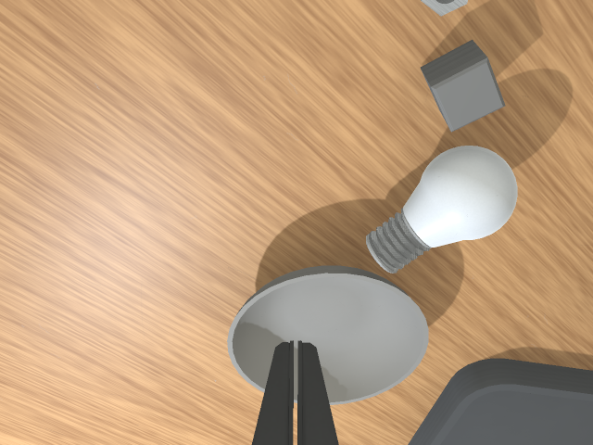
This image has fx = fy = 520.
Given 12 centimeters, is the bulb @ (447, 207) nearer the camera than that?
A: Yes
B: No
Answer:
B: No
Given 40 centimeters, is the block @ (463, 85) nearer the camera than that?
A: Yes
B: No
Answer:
A: Yes
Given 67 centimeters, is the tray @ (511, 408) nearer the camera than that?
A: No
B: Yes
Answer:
B: Yes
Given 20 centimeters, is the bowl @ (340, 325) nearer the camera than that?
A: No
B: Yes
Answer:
A: No
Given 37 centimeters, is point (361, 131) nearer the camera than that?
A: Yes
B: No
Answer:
A: Yes
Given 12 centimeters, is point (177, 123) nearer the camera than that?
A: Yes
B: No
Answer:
B: No
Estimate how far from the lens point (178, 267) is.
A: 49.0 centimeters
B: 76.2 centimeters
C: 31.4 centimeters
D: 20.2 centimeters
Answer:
C: 31.4 centimeters
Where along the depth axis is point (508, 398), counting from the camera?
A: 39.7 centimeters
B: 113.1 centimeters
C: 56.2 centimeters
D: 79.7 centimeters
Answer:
A: 39.7 centimeters
